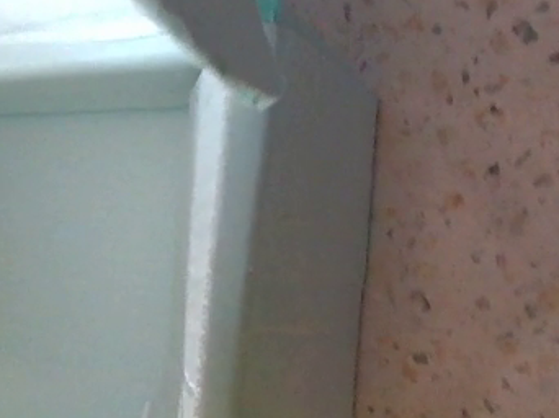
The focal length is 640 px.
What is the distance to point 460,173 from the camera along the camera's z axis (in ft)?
0.384

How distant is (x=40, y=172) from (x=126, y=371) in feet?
0.185

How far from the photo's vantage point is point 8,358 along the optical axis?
0.542ft

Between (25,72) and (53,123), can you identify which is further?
(53,123)

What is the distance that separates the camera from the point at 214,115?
8.7 centimetres

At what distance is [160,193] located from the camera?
0.147m

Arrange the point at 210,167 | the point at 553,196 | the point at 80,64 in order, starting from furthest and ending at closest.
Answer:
1. the point at 80,64
2. the point at 553,196
3. the point at 210,167

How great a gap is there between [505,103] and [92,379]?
0.361 feet

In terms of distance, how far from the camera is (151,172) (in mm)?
149

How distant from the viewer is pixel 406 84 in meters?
0.124

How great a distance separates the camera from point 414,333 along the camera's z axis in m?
0.117

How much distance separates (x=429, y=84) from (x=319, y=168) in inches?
1.35

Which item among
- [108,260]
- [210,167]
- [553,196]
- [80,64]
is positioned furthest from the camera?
[108,260]

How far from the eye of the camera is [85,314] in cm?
15.4

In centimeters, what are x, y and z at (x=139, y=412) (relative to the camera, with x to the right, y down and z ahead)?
(-3.2, 4.6, 14.4)

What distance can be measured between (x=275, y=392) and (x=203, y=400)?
0.014 m

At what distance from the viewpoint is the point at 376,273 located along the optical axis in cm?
12.2

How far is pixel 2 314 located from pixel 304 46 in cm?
11.6

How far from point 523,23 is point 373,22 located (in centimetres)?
2.9

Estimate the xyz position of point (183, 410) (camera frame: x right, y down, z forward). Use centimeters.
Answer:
(-1.3, 2.7, 8.4)

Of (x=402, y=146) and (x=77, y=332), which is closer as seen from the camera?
(x=402, y=146)

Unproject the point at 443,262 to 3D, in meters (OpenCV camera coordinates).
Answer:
(0.030, 0.010, 0.116)

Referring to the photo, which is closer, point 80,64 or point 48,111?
point 80,64
